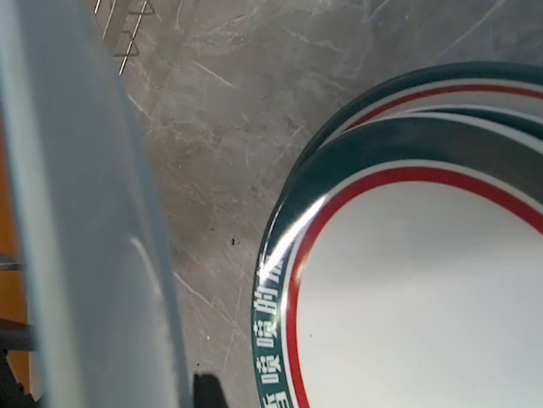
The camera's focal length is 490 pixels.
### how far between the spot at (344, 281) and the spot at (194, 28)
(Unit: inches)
Approximately 9.5 inches.

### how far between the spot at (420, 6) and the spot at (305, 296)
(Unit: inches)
Approximately 5.3 inches.

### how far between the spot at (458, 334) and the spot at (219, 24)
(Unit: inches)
Approximately 9.9 inches.

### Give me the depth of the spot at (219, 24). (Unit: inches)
Approximately 13.9 inches.

